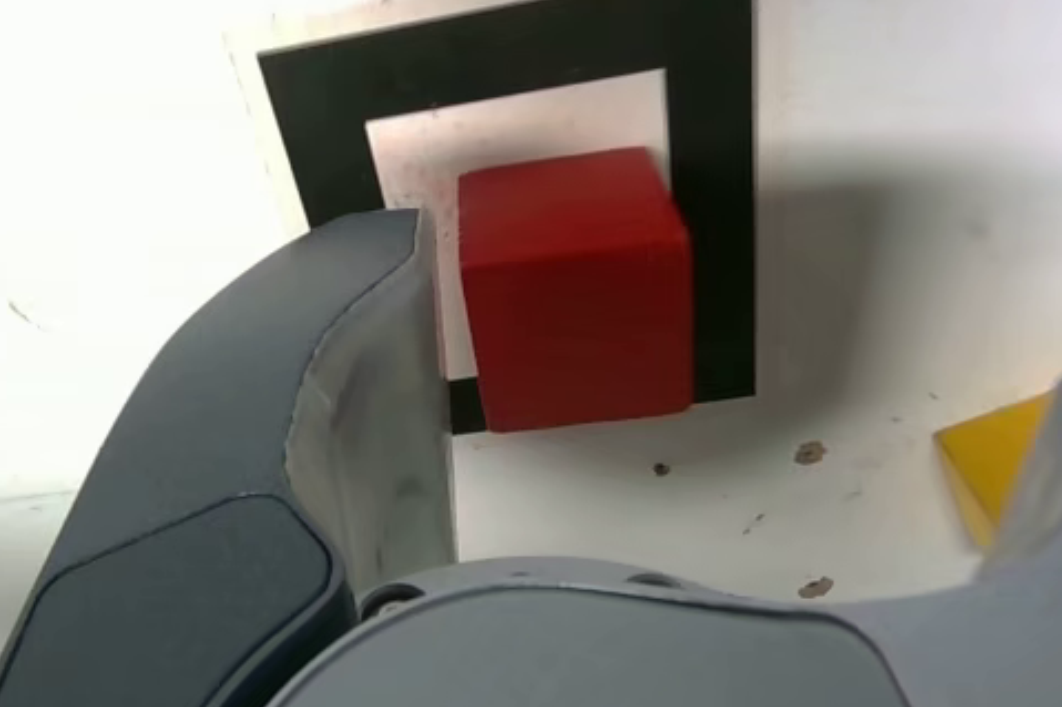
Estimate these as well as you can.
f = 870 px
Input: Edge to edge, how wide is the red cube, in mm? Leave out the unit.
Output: 40
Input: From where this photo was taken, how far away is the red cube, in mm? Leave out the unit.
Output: 153
